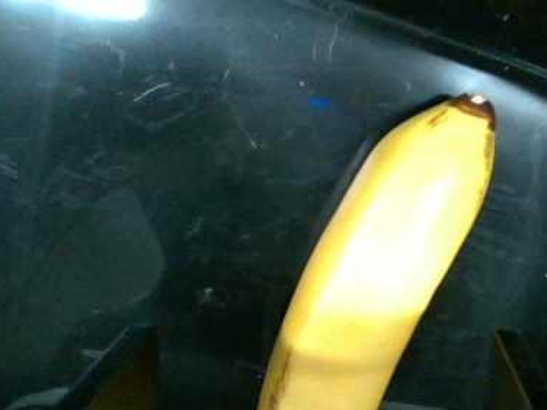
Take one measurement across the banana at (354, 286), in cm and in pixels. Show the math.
Real size ≈ 3.5 cm
Edges: (306, 267), (420, 314)
Size in the image = √((420 − 306)² + (314 − 267)²) = 123 px
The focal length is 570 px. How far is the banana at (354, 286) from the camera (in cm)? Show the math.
Depth = focal length × real size / size in the image = 570 × 3.5 / 123 = 16.2 cm
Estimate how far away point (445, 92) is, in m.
0.18
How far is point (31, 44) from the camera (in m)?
0.18
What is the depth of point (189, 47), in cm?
18.0
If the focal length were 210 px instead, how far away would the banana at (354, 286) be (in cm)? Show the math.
Depth = focal length × real size / size in the image = 210 × 3.5 / 123 = 6.0 cm
